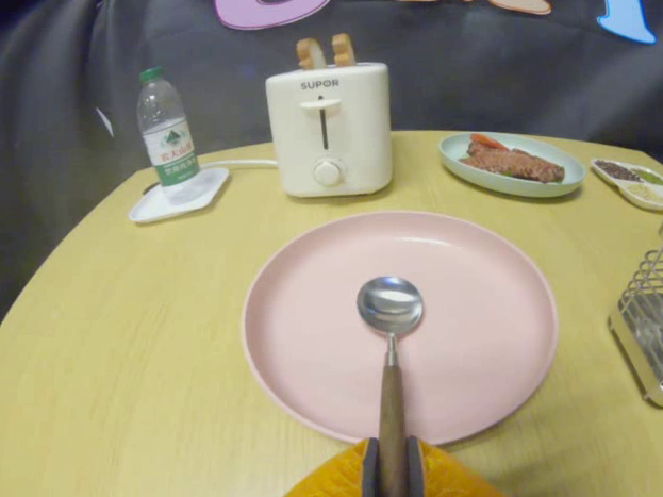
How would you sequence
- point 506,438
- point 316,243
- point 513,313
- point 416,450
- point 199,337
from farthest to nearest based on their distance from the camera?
point 316,243 → point 199,337 → point 513,313 → point 506,438 → point 416,450

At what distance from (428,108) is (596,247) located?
20.60 inches

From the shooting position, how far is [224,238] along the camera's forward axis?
363 millimetres

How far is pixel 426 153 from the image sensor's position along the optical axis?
0.508 m

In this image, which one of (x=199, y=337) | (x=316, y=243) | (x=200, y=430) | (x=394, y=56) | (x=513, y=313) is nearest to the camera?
(x=200, y=430)

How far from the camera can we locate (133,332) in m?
0.264

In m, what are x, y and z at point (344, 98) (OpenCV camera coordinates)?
(0.005, -0.168, 0.311)

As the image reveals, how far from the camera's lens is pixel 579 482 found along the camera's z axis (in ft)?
0.350

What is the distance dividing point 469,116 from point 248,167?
471 millimetres

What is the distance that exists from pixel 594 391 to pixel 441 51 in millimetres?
719

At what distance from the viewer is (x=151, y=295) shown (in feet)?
0.992

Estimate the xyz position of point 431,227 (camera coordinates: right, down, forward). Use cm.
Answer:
(8.5, -2.3, 29.2)

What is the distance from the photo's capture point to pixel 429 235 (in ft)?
0.962

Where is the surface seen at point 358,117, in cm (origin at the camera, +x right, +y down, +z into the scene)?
(2.0, -15.0, 32.4)

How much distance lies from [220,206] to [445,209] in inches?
10.66

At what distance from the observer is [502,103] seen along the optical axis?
24.69 inches

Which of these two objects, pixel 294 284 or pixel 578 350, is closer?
pixel 578 350

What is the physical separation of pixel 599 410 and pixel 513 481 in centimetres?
7.9

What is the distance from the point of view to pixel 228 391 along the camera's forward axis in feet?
0.667

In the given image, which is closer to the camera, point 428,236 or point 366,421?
point 366,421

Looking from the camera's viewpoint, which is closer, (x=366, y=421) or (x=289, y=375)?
(x=366, y=421)

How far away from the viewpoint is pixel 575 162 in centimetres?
40.1

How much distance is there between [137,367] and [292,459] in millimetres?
153
